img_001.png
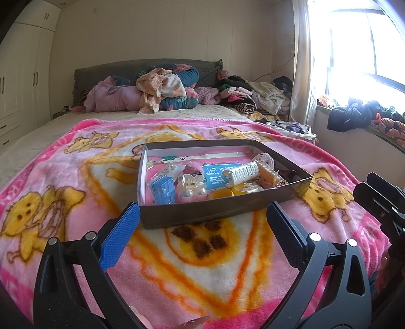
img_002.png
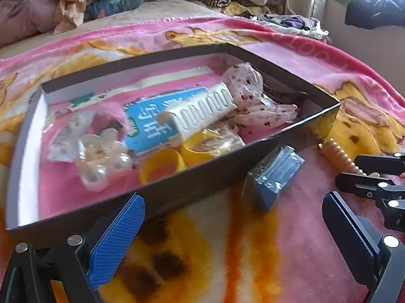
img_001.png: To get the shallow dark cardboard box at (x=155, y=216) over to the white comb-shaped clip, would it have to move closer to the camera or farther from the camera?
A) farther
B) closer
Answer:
A
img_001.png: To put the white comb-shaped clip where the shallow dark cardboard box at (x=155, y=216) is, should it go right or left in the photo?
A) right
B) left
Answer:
B
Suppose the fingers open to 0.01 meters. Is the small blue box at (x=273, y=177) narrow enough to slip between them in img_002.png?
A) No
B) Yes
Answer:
A
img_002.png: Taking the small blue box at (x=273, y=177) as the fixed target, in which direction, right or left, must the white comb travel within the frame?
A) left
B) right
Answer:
B
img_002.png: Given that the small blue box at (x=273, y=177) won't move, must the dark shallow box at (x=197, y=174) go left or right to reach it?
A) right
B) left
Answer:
A
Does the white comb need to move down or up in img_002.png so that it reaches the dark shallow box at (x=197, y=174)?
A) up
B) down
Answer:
B
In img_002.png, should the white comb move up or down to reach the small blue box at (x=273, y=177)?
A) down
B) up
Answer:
A
